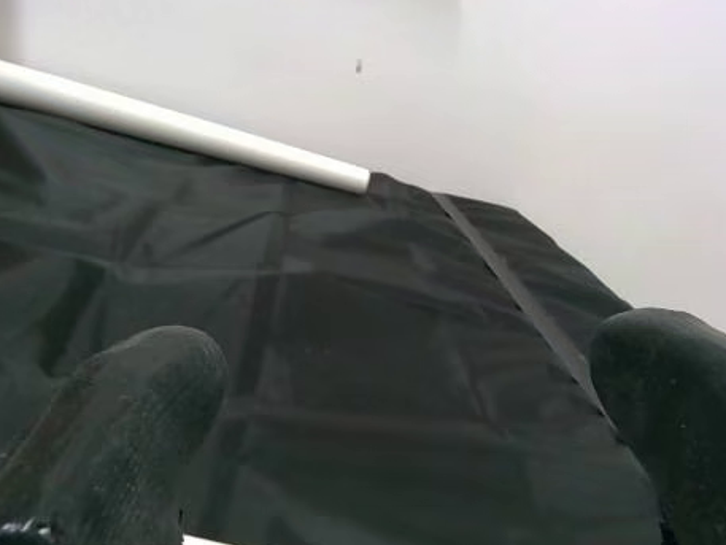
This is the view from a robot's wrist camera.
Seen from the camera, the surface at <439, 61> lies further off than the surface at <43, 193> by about 244 millimetres.
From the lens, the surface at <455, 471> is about 250 millimetres away.
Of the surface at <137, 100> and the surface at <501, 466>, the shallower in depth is the surface at <501, 466>.
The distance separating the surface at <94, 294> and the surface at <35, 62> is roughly 396 millimetres.
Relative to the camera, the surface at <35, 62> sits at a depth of 582 millimetres.
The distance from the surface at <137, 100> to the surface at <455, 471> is 494 millimetres.
